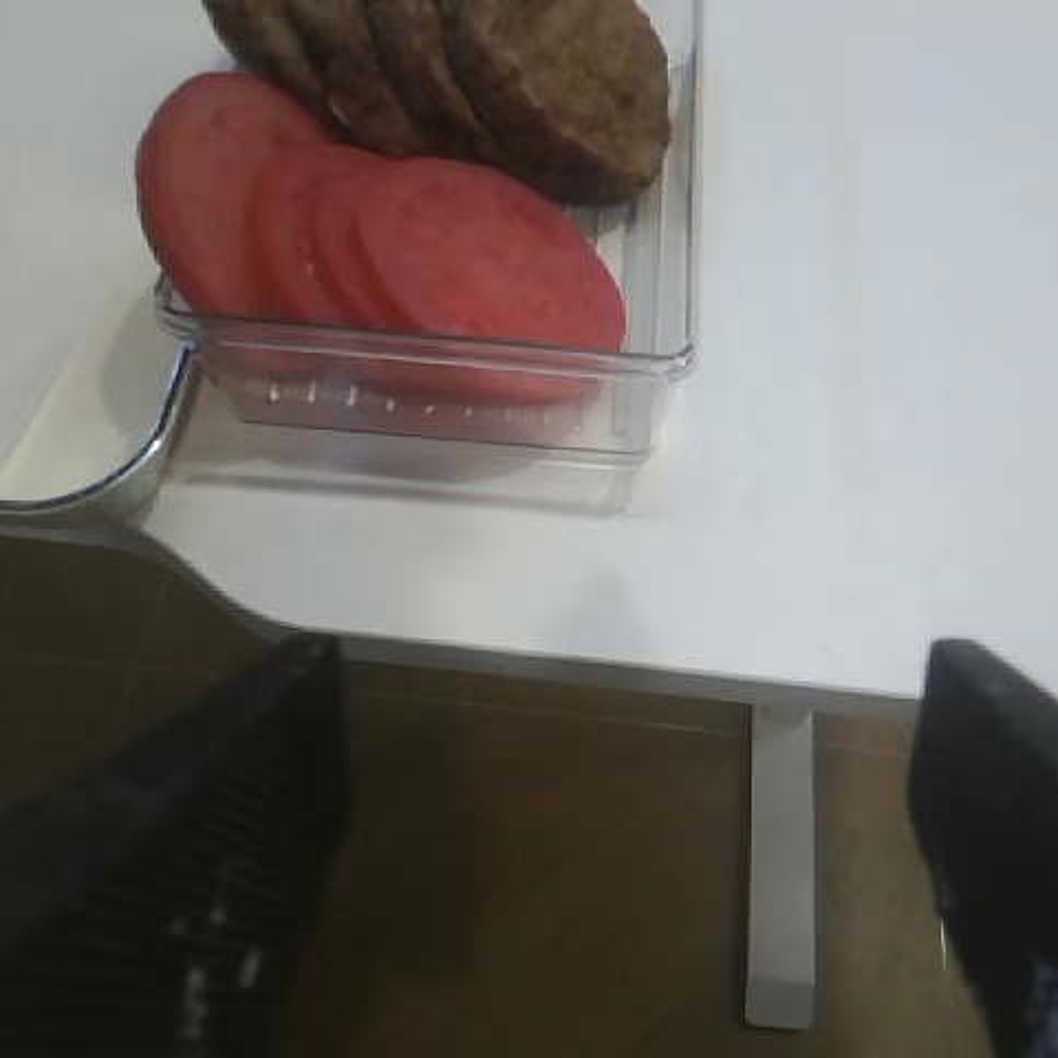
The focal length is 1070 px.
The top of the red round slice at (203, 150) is 6.5 cm above the table.
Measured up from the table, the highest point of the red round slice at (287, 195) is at 5.2 cm.
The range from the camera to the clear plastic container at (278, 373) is 28.3 cm.
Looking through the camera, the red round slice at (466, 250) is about 29.1 cm away.
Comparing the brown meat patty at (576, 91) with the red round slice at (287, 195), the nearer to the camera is the red round slice.
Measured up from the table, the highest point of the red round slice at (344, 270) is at 5.2 cm.
